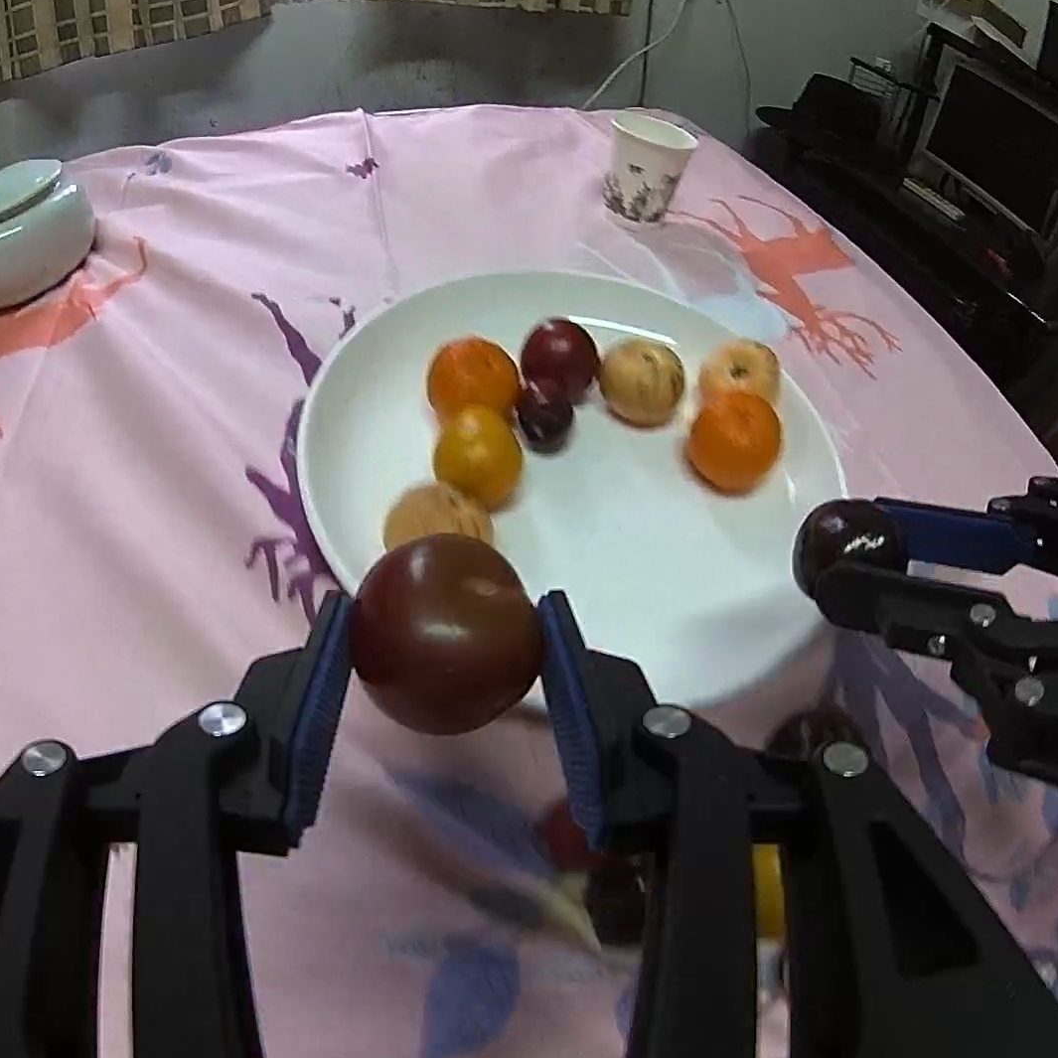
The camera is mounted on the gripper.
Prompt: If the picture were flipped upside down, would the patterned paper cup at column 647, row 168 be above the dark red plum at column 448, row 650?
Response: No.

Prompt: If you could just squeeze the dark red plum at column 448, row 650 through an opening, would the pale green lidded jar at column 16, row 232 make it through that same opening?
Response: No.

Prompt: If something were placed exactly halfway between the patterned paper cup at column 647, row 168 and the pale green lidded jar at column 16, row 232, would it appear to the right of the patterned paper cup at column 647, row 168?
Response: No.

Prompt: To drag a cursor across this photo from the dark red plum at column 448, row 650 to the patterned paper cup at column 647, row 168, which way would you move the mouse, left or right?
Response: Right.

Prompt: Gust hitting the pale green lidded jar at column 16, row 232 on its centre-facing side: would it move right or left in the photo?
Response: Left.

